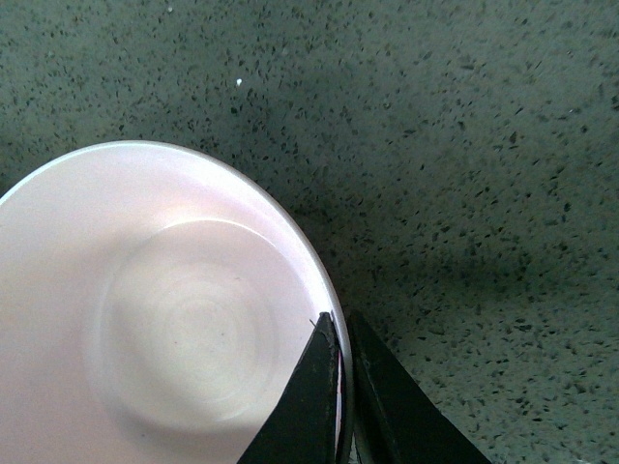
[INFO] greater camera distance (pixel [114, 112], pixel [534, 247]): pixel [114, 112]
[INFO] greater camera distance (pixel [185, 348], pixel [132, 37]): pixel [132, 37]
[INFO] greater camera distance (pixel [292, 122], pixel [541, 439]): pixel [292, 122]
[INFO] direct distance pixel [298, 62]–pixel [132, 37]: 3.3 inches
